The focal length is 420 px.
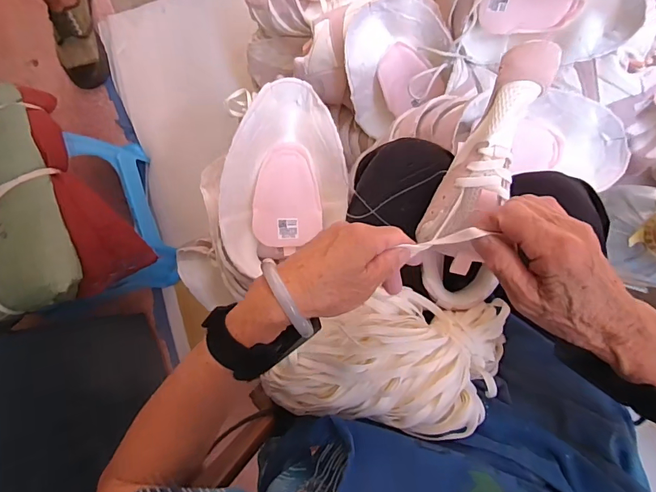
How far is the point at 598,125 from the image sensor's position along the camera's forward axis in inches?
21.44

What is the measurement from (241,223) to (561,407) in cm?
39.2

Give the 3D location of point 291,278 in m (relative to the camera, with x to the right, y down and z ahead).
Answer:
(-0.026, 0.024, 0.307)

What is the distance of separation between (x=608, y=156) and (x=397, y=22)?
0.33 meters

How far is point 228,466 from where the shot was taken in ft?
1.44

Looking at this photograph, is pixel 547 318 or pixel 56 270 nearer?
pixel 547 318

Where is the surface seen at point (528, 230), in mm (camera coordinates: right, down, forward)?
(132, -10, 280)

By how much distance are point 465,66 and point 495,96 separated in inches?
11.94

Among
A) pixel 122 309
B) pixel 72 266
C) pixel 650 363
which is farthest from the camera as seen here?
pixel 122 309

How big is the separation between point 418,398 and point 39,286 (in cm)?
49.5

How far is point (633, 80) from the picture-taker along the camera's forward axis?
56.6cm

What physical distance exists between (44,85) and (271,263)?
36.73 inches

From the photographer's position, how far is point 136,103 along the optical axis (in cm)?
90.5

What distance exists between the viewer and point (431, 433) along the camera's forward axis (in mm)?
392

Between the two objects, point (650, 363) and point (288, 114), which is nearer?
point (650, 363)

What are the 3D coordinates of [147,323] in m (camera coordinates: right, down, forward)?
(-0.373, 0.161, 0.877)

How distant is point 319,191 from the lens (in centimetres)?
52.9

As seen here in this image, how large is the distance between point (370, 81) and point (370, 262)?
1.329ft

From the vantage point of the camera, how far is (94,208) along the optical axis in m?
0.61

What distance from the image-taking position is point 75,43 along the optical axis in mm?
893

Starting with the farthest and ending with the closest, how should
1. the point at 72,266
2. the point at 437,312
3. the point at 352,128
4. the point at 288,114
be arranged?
1. the point at 352,128
2. the point at 72,266
3. the point at 288,114
4. the point at 437,312

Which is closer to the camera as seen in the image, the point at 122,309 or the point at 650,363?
the point at 650,363

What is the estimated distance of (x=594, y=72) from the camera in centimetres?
56.8
